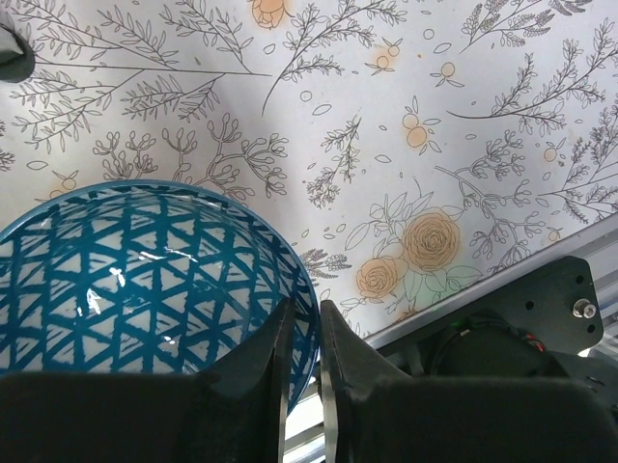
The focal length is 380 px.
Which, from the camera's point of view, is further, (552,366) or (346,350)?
(552,366)

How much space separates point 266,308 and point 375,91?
0.135 m

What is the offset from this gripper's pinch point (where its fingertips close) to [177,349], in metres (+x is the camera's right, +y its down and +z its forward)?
(-0.056, 0.032, 0.017)

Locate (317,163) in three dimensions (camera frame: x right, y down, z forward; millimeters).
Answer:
(4, -41, 215)

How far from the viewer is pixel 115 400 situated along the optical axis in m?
0.031

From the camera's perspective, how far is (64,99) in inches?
7.26

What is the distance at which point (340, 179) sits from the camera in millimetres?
219

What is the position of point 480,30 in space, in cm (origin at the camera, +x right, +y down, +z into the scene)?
(9.8, -11.9, 21.5)

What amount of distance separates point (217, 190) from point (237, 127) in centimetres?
3.6

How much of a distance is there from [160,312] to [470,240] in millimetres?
190

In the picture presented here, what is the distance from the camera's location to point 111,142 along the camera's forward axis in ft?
0.632

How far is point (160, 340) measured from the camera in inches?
6.50

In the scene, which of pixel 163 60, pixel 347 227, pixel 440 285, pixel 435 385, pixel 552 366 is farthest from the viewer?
pixel 440 285

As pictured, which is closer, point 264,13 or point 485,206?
point 264,13

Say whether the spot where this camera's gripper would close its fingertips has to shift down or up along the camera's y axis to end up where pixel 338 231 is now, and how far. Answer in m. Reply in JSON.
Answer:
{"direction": "up", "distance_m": 0.021}

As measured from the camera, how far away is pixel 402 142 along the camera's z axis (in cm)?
22.1

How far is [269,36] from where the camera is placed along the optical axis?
0.196m

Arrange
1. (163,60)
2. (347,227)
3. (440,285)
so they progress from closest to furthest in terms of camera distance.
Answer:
(163,60), (347,227), (440,285)

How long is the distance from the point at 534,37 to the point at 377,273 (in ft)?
0.558

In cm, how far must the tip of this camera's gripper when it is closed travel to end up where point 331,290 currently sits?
8.7

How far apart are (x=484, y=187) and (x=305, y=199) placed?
11.5 centimetres

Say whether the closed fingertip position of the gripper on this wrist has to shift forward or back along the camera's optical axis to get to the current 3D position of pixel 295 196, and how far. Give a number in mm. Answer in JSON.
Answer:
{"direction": "forward", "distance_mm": 67}

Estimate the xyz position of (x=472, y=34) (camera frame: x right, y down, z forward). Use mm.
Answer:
(93, -117, 214)

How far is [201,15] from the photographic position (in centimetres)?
18.8

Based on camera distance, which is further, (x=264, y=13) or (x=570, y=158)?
(x=570, y=158)

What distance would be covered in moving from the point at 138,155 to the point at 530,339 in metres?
0.265

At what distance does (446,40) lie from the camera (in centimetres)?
21.3
